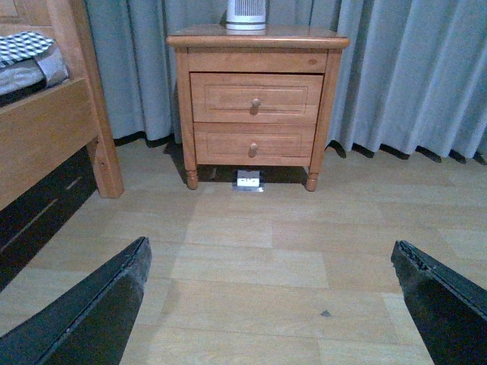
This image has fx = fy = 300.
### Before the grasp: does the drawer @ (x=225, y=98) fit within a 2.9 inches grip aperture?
no

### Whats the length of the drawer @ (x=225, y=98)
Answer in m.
0.375 metres

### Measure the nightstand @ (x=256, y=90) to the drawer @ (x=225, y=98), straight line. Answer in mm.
92 millimetres

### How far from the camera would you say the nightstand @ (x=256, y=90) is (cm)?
88.6 centimetres

